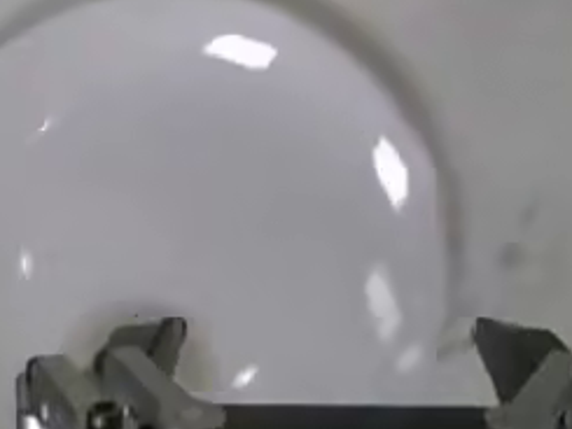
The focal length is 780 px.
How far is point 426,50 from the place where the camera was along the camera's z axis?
47.5 centimetres

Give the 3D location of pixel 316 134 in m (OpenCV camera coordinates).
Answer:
(0.018, -0.048, 0.457)

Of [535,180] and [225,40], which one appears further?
[535,180]

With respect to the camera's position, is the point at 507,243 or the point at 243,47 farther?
the point at 507,243

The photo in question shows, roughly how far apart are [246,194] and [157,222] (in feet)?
0.179

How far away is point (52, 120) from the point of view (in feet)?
1.440

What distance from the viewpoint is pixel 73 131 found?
0.442 metres

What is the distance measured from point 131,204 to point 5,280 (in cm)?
8.3

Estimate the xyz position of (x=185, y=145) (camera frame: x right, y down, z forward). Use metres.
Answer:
(-0.059, -0.041, 0.453)

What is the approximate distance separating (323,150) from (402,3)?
0.106 m

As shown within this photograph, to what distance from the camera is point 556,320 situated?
19.76 inches

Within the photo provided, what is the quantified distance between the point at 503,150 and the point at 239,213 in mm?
172

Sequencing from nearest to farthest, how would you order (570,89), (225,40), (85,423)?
(85,423)
(225,40)
(570,89)

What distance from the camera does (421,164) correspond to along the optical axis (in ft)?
1.492

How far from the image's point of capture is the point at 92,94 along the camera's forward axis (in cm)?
44.0

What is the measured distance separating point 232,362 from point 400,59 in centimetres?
21.1

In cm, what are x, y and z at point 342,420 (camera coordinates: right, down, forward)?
(1.2, 4.3, 16.6)

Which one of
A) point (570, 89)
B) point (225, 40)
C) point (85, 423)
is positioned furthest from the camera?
point (570, 89)

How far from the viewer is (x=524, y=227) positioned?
0.494 meters

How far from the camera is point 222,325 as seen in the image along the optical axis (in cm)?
46.7

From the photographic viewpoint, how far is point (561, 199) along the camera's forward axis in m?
0.496

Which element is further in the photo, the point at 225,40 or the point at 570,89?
the point at 570,89
